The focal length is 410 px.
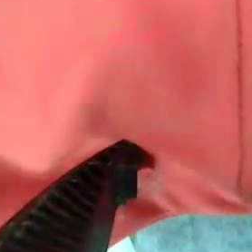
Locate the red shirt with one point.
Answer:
[103,22]

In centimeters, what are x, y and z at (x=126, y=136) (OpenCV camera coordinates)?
(0.0, 0.3, 13.7)

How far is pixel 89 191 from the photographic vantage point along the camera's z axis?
4.29 inches

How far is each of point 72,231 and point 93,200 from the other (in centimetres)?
1.2

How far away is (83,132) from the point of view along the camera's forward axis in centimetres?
14.1

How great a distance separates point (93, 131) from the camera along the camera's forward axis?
140mm

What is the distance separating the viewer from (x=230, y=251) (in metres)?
0.154

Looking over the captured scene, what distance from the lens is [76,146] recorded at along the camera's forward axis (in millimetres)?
144

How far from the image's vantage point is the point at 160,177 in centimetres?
13.6

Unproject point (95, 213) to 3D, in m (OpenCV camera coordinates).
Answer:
(-0.007, 0.021, 0.103)

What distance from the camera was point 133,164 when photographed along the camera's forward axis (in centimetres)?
12.5

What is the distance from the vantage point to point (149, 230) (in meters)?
0.155
